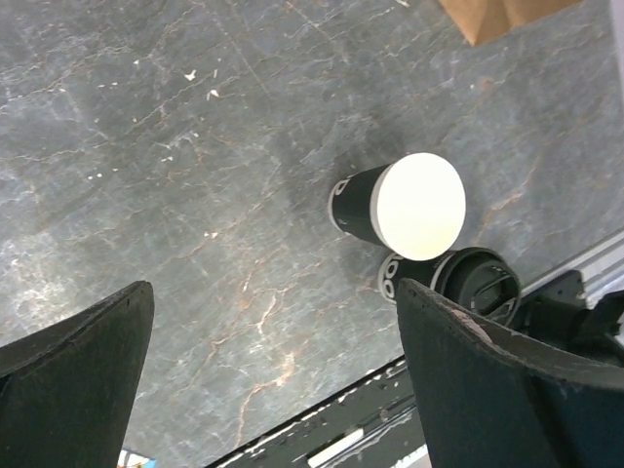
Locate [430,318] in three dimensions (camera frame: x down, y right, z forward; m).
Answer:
(0.023, 0.032, 0.119)

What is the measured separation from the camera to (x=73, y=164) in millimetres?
330

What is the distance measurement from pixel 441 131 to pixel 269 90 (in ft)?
0.70

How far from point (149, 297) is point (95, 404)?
0.05 metres

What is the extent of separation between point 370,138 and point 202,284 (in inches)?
9.14

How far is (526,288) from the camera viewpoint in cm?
58.2

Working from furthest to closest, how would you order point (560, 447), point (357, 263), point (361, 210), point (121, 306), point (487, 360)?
point (357, 263), point (361, 210), point (121, 306), point (487, 360), point (560, 447)

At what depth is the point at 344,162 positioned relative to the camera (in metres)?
0.44

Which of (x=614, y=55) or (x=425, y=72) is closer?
(x=425, y=72)

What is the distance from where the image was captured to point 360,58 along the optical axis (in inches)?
17.47

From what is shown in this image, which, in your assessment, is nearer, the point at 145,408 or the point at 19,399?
the point at 19,399

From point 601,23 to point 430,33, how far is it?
30.3 centimetres

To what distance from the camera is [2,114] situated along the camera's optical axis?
305 mm

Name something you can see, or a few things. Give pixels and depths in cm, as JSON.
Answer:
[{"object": "takeout coffee", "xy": [478, 283], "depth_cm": 37.9}, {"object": "lidless cup", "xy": [405, 206], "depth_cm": 34.6}]

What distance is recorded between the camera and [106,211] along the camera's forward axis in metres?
0.34

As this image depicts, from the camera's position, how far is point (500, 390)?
0.08m

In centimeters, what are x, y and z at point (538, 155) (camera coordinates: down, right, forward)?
(-10.3, 29.5, 57.4)

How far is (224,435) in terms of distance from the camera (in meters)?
0.41
